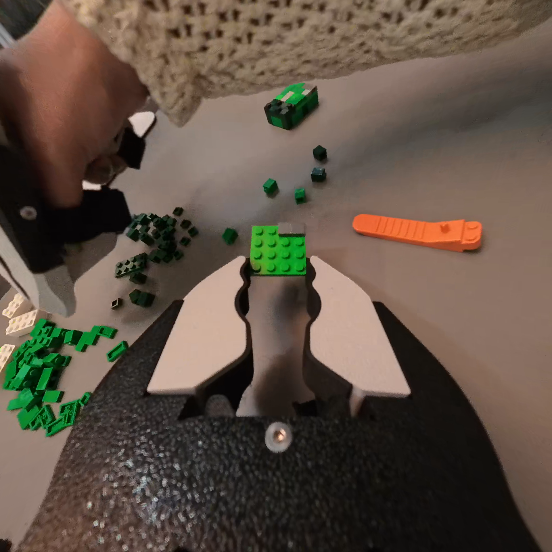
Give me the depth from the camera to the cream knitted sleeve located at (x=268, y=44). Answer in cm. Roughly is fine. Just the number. 13
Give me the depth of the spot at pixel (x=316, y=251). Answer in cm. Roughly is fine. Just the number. 17
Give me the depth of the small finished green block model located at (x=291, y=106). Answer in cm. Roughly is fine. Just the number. 23
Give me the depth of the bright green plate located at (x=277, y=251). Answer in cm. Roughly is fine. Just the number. 14
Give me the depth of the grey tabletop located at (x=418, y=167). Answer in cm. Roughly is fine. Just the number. 18
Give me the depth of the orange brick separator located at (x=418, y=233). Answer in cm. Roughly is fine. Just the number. 15
